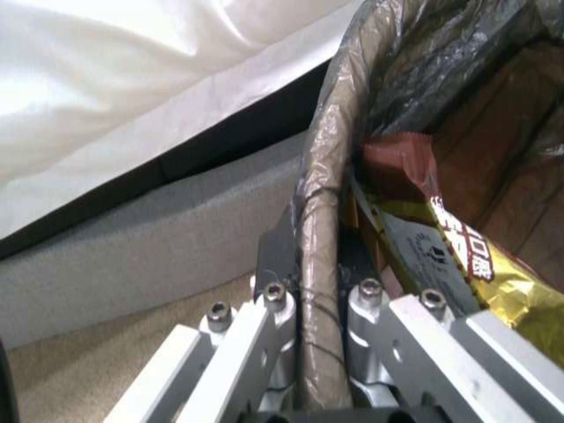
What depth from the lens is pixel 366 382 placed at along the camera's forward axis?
0.099 metres

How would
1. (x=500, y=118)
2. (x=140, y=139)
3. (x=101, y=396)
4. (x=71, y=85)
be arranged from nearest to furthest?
(x=500, y=118) < (x=71, y=85) < (x=140, y=139) < (x=101, y=396)

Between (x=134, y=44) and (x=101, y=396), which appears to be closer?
(x=134, y=44)

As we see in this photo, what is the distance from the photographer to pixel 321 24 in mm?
302

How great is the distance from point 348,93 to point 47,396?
1.944 ft

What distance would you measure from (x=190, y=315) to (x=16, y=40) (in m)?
0.379

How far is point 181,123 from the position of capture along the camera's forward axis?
0.975ft

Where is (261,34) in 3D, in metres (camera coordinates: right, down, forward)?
(-0.019, -0.130, 0.276)

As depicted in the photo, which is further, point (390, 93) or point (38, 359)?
point (38, 359)

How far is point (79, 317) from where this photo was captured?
471mm

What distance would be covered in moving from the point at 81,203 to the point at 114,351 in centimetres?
22.4

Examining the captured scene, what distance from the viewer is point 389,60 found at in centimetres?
13.1

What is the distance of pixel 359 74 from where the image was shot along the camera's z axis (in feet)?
0.390

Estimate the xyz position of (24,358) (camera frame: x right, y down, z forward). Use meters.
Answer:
(-0.427, 0.180, 0.470)

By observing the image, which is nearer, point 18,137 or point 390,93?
point 390,93

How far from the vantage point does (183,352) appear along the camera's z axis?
82 millimetres

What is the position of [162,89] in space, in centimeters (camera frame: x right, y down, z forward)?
(-11.2, -8.8, 26.8)

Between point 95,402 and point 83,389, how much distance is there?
0.99 inches

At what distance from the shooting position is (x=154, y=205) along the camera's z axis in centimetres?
39.3

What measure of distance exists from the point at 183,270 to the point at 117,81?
0.870 ft

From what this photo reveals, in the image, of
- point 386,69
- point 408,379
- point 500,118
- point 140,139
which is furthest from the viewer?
point 140,139

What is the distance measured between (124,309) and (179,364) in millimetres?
483

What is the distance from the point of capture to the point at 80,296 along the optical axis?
0.440m
